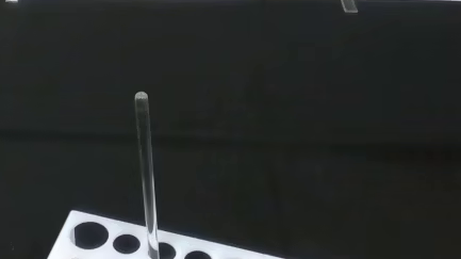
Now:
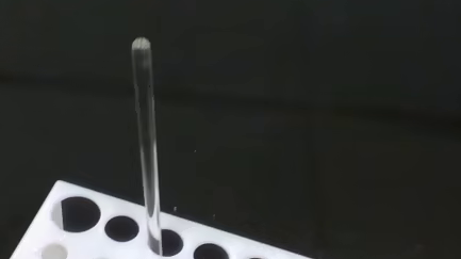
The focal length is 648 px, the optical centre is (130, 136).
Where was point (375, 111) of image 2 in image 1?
[323, 144]
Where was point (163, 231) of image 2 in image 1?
[159, 244]
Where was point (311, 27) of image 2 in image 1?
[266, 77]
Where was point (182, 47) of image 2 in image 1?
[159, 100]
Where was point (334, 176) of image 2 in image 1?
[293, 198]
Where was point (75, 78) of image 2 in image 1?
[71, 131]
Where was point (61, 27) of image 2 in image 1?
[55, 89]
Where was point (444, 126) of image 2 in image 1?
[380, 153]
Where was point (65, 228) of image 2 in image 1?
[81, 247]
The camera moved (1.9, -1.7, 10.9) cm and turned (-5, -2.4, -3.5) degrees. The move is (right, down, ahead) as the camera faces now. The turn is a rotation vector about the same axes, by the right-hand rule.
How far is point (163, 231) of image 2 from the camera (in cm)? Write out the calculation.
In image 1: (159, 244)
Lens distortion: small
With the camera's turn undone = (159, 244) rotated by (5, 2.4, 3.5) degrees = (181, 189)
Disparity in y = 189 − 231 = -42 px
Pixels from centre = 189 − 136 = 53 px
Depth = (focal length × move down − pixels from centre × move ahead) / disparity = (648 × (-1.7) − 53 × 10.9) / (-42) = (-1101.6 − 577.7) / (-42) = -1679.3 / (-42) = 40.0 cm
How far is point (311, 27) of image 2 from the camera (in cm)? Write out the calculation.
In image 1: (266, 77)
Lens distortion: small
With the camera's turn undone = (266, 77) rotated by (5, 2.4, 3.5) degrees = (302, 28)
Disparity in x = 302 − 311 = -9 px, too small to triangulate
Depth by eye ≈ 69.6 cm
